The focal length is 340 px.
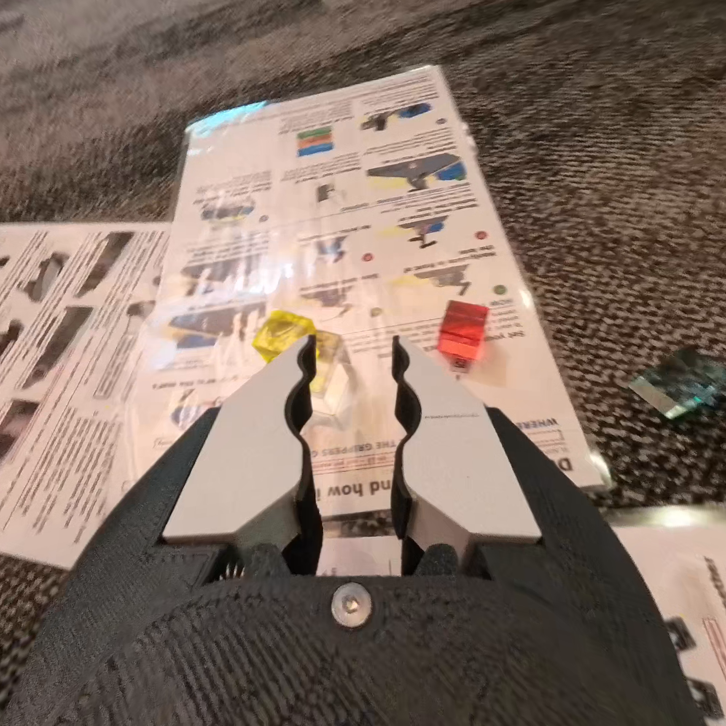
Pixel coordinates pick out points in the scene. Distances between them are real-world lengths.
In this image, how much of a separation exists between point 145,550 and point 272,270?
9.77 inches

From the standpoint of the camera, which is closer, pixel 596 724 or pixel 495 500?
pixel 596 724

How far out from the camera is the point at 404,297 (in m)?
0.249

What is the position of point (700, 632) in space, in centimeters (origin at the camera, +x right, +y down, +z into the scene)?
(14.6, 11.7, 14.8)

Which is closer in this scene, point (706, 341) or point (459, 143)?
point (706, 341)

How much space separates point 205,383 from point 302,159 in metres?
0.243

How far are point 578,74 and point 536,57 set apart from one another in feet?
0.168

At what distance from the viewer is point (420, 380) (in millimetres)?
105

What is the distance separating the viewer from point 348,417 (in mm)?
215

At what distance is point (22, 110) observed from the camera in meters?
0.479

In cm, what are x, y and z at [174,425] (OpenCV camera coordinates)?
(-12.6, 4.2, 22.3)

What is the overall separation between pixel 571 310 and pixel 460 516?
20.9 cm

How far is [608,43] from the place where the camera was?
1.144 ft

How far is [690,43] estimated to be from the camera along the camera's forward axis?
33.0 cm

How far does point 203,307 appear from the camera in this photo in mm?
272

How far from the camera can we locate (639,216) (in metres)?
0.252

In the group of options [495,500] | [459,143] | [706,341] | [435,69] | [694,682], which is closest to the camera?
[495,500]

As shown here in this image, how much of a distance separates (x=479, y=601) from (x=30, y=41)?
3.321ft

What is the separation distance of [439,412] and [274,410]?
4.5 centimetres

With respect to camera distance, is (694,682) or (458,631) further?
(694,682)

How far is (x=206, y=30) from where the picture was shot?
505mm

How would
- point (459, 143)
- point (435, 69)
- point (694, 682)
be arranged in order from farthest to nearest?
point (435, 69)
point (459, 143)
point (694, 682)

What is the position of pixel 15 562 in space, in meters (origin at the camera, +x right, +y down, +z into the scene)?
(-0.215, 0.124, 0.203)
